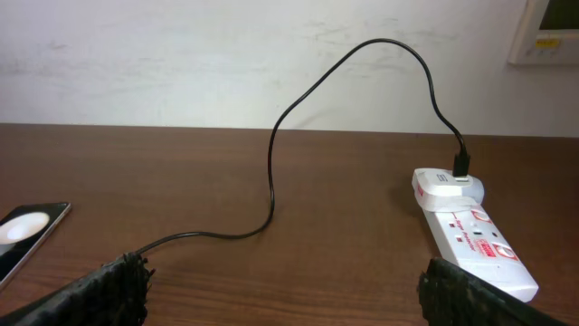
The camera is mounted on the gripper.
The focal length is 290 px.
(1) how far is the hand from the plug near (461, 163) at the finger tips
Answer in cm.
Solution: 32.5 cm
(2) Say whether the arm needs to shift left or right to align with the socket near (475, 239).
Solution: Right
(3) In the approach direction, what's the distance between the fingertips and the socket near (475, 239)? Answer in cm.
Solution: 17.0 cm
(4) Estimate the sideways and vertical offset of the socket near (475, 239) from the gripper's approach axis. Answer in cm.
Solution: Right 19.3 cm; down 12.6 cm
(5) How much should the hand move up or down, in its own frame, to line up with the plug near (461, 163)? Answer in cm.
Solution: Down 7.3 cm
